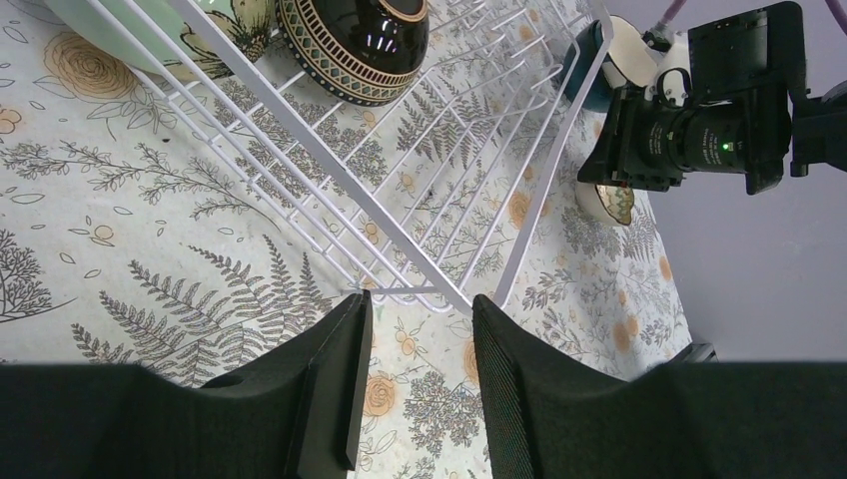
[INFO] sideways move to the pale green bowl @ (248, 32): 10cm left
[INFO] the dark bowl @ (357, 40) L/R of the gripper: left
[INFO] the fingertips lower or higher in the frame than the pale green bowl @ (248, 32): lower
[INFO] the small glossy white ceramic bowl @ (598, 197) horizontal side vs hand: right
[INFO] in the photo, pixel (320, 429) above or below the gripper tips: below
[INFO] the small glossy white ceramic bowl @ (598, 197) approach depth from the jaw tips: 28cm
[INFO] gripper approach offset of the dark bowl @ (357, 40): 19cm
